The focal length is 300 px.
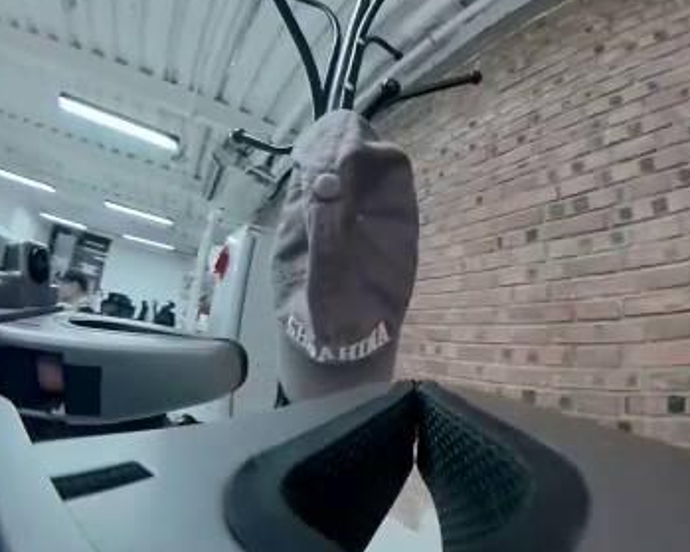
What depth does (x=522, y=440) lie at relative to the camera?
0.219ft

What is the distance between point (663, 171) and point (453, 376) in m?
0.87

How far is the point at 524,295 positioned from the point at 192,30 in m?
2.54

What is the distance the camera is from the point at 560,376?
2.064 ft

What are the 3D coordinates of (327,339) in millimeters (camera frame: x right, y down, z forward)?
(-12, 43, 205)

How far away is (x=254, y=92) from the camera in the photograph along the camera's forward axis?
2190 mm

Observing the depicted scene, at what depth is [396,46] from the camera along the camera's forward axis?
123.1cm

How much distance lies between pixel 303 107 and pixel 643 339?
7.895 feet

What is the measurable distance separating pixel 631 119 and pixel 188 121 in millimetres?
3340

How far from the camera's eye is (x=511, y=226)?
81.6 centimetres

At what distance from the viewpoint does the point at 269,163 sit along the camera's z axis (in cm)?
271.9

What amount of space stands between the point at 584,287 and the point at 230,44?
2.46 m

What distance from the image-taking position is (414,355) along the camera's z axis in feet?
3.69

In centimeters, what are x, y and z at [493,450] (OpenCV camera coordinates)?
(3.6, 4.8, 6.8)

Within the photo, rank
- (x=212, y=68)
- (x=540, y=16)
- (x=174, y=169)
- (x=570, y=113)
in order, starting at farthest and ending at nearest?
(x=174, y=169)
(x=212, y=68)
(x=540, y=16)
(x=570, y=113)

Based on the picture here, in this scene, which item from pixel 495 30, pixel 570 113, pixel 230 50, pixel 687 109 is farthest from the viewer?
pixel 230 50

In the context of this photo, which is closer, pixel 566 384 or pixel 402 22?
pixel 566 384

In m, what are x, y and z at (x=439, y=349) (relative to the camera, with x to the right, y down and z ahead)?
(0.324, 0.265, 1.012)

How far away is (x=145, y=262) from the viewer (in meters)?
4.48

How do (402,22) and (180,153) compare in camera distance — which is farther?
(180,153)

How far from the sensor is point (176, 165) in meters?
3.39

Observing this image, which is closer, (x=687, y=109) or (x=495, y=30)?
(x=687, y=109)

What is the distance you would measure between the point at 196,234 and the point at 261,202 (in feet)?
4.75
